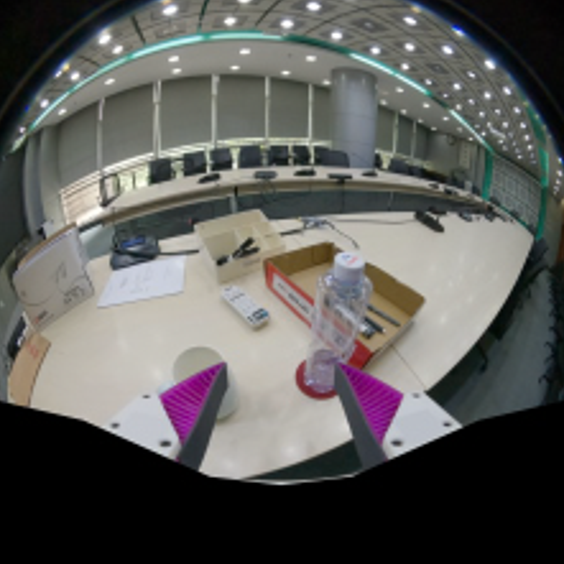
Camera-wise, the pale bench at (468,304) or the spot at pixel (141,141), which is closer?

pale bench at (468,304)

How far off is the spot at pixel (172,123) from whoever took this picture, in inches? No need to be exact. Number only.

137

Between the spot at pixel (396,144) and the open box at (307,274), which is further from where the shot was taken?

spot at pixel (396,144)

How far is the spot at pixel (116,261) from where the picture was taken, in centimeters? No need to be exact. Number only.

64

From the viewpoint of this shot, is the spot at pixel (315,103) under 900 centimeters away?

Yes

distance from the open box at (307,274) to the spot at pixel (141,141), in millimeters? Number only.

5118

